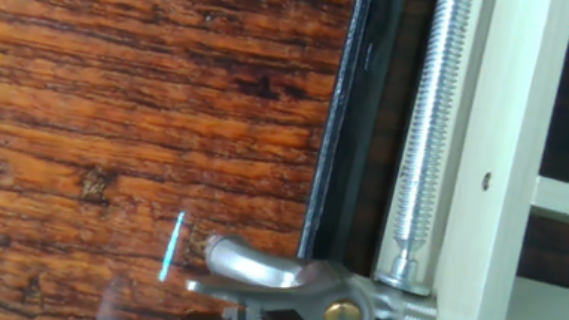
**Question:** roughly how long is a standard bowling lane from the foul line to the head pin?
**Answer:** it's about 60 feet, or a bit over 18 metres.

**Question:** Looking at this photo, what's the depth of the surface at (90, 255), in centimetres? Round it. Return JSON.
**Answer:** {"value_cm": 43}

**Question:** Could you estimate how far the surface at (320, 29) is from the camera, in centimetres? Round it. Return JSON.
**Answer:** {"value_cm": 43}

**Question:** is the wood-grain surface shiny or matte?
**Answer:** shiny, with glare on it

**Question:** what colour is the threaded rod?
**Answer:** the threaded rod is silver.

**Question:** depth from camera for the surface at (239, 241)
Measure in centimetres. Round it. Return JSON.
**Answer:** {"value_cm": 32}

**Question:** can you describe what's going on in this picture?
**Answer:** it's a close view of a glossy wood-grain surface with some metal hardware on the right side. there's a long threaded rod running along a pale metal frame, next to a dark strip. a curved silver metal piece sticks out near the bottom.

**Question:** Identify the one closer to the camera: the surface at (453, 142) or the point located at (349, 125). Return JSON.
**Answer:** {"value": "surface at (453, 142)"}

